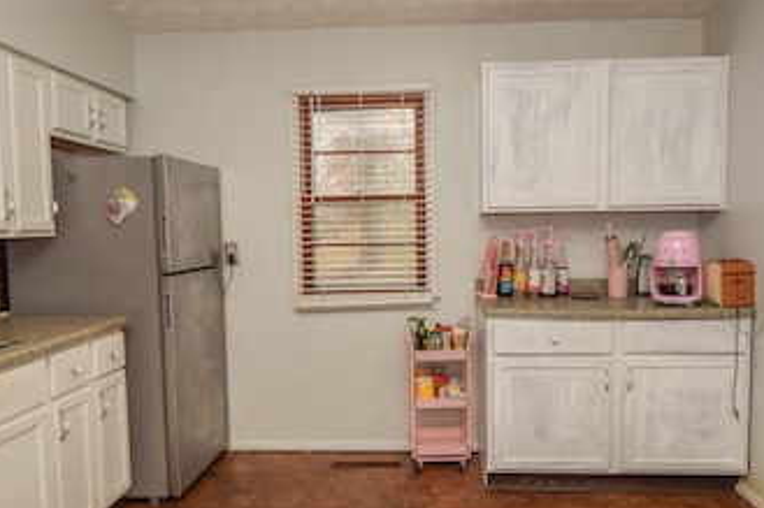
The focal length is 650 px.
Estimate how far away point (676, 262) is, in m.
3.178
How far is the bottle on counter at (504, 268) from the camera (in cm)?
350.1
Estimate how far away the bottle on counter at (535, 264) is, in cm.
351.8
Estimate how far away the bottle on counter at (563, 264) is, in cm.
355.3
